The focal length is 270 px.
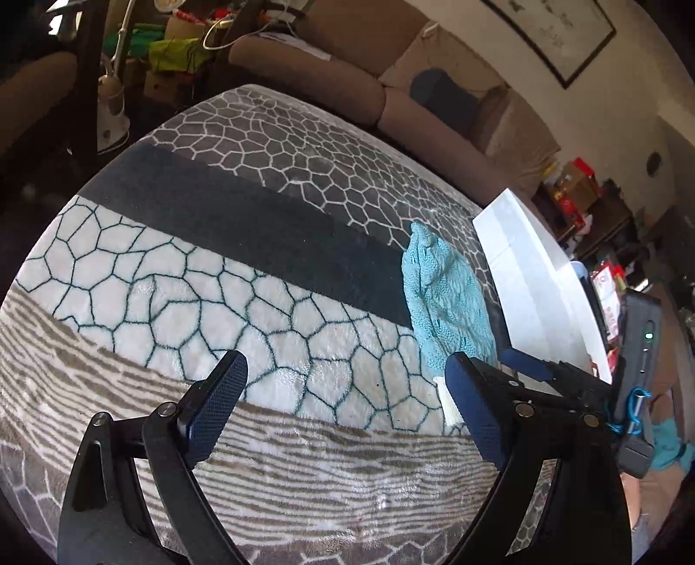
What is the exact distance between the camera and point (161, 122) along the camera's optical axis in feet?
2.446

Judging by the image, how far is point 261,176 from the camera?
0.243 m

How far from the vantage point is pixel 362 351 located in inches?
7.68

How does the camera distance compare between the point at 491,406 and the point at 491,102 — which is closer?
the point at 491,406

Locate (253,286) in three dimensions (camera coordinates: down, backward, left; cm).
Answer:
(0.4, -17.9, 6.4)

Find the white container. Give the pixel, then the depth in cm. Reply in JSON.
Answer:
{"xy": [534, 278], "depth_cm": 29.6}

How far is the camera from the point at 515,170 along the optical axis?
1292mm

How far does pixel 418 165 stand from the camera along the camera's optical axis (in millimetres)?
487

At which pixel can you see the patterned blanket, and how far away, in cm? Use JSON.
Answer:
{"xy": [217, 278], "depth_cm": 16.7}

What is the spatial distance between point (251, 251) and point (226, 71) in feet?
3.100

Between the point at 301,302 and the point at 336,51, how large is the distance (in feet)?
4.569

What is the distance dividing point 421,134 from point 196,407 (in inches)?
40.58

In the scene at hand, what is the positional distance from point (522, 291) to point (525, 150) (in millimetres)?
1483

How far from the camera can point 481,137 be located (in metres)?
1.268

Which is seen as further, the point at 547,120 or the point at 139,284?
the point at 547,120

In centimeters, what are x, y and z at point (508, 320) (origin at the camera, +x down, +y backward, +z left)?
(5.6, -31.9, -22.6)

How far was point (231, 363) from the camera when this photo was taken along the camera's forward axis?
0.310ft

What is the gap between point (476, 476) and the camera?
0.175 meters

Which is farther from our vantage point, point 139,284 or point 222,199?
point 222,199
